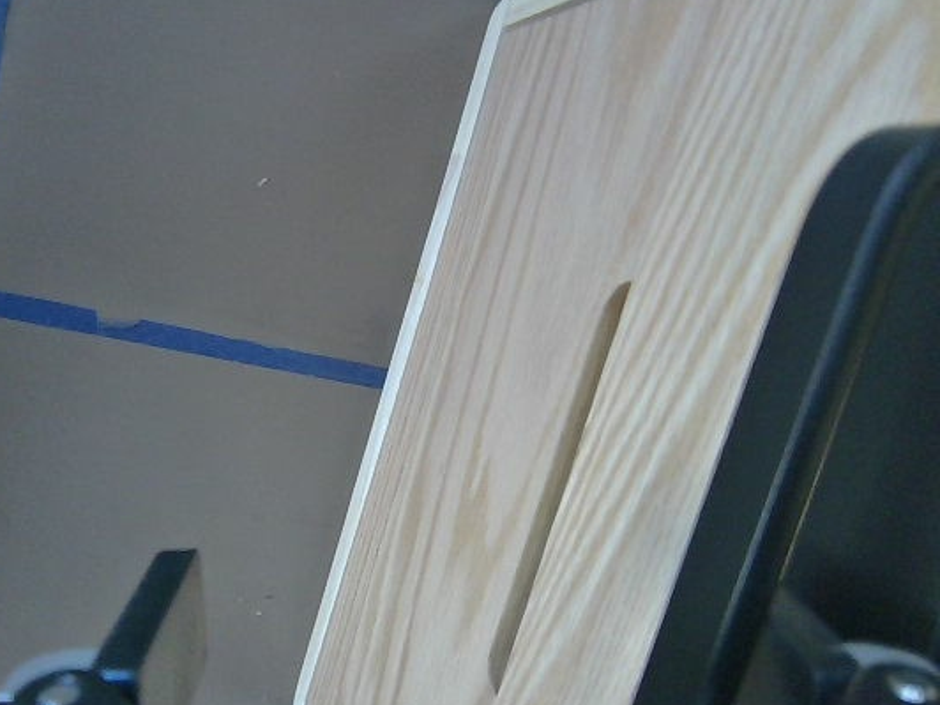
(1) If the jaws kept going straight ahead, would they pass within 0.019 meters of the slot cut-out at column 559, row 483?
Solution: Nope.
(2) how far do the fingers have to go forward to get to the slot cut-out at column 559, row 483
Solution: 0.074 meters.
